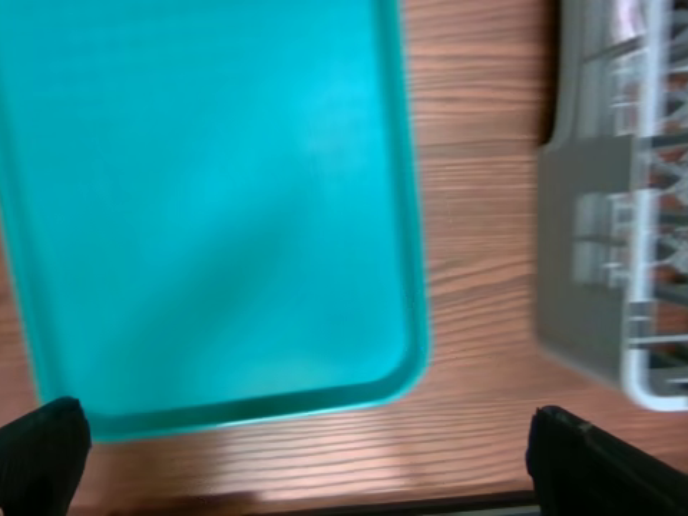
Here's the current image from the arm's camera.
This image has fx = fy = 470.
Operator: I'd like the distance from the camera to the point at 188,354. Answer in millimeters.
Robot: 359 millimeters
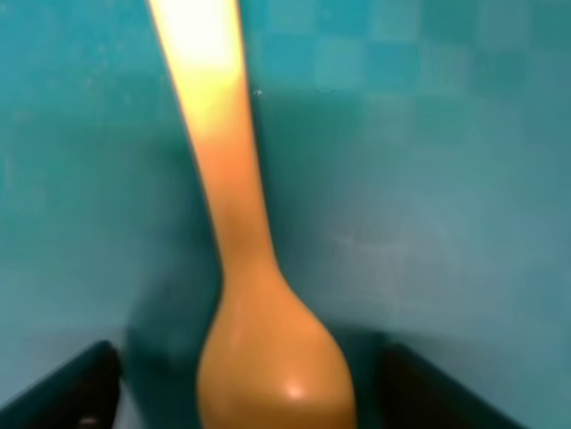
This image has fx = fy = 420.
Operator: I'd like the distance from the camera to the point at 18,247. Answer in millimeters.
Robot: 101 millimeters
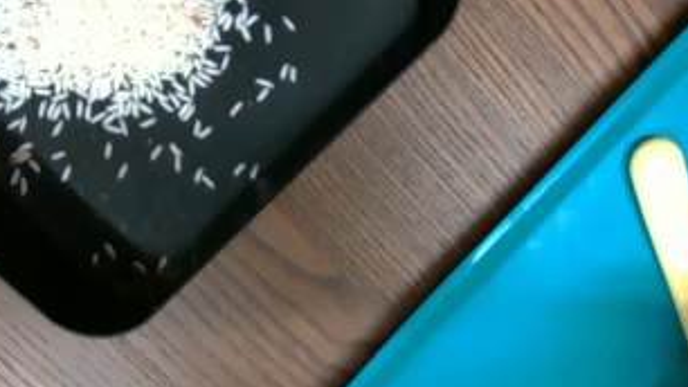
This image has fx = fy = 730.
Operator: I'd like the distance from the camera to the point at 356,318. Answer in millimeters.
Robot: 298 millimeters
